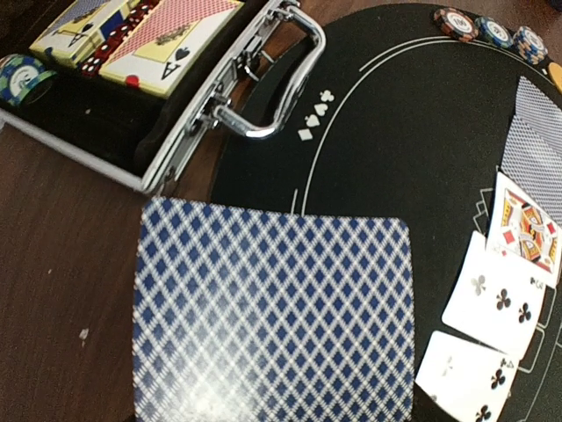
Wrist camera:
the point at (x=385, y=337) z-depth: 0.061 meters
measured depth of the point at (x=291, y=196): 0.163 meters
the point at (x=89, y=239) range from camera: 0.154 meters
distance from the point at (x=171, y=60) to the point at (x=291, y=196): 0.112 meters
